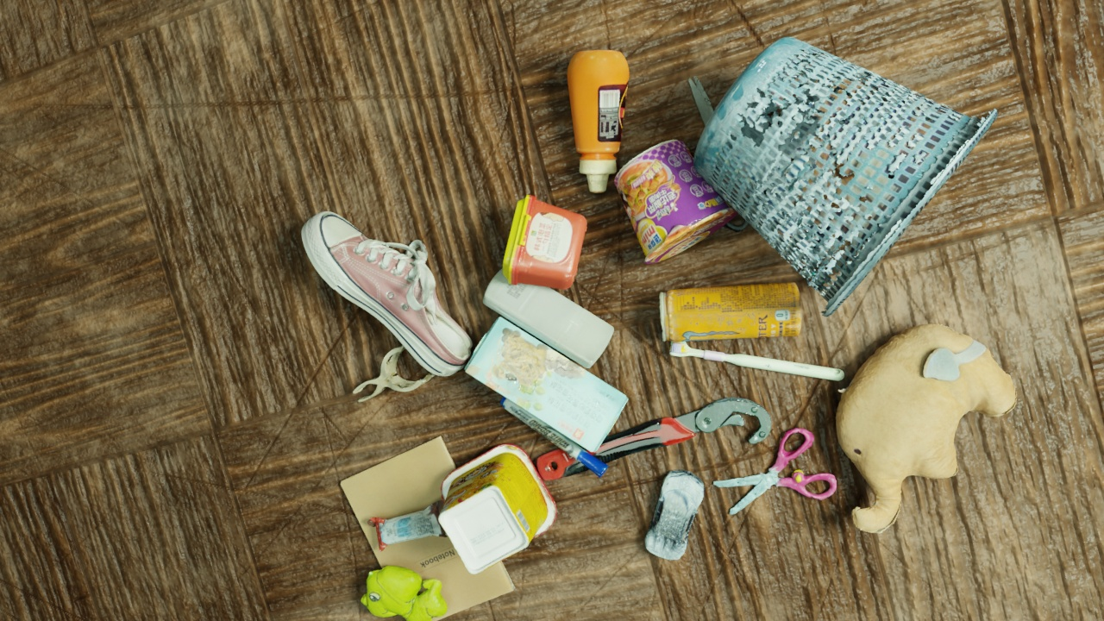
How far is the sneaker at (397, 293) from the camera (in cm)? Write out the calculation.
Edge pixels: (309, 218), (469, 358)
Physical span across the view ~ 23.9 cm
Span in pixels = sqrt((469 - 309)**2 + (358 - 218)**2) = 213 px
Focal length ~ 790 px
Distance from the camera = focal length * physical span / span in pixels = 790 * 23.9 / 213 = 88.6 cm
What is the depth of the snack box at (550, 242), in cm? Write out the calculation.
Edge pixels: (533, 195), (512, 284)
Physical span across the view ~ 10.0 cm
Span in pixels = sqrt((533 - 512)**2 + (284 - 195)**2) = 91 px
Distance from the camera = focal length * physical span / span in pixels = 790 * 10.0 / 91 = 86.8 cm
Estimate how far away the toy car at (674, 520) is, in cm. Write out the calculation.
Edge pixels: (688, 471), (661, 557)
Physical span across the view ~ 10.3 cm
Span in pixels = sqrt((688 - 661)**2 + (557 - 471)**2) = 90 px
Distance from the camera = focal length * physical span / span in pixels = 790 * 10.3 / 90 = 90.4 cm
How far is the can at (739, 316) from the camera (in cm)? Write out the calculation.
Edge pixels: (660, 317), (801, 308)
Physical span across the view ~ 15.2 cm
Span in pixels = sqrt((801 - 660)**2 + (317 - 308)**2) = 141 px
Distance from the camera = focal length * physical span / span in pixels = 790 * 15.2 / 141 = 85.2 cm
